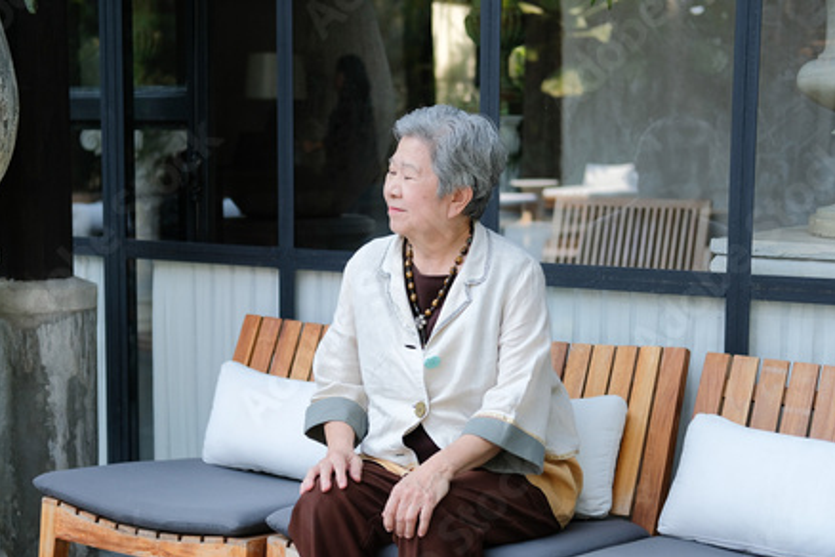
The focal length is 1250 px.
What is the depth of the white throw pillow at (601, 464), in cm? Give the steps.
Edge pixels: (599, 395), (603, 517)
Actual size ≈ 29.4 cm
Apparent size = √((603 - 599)² + (517 - 395)²) = 122 px
Distance from the camera = focal length · actual size / apparent size = 1250 · 29.4 / 122 = 301.2 cm
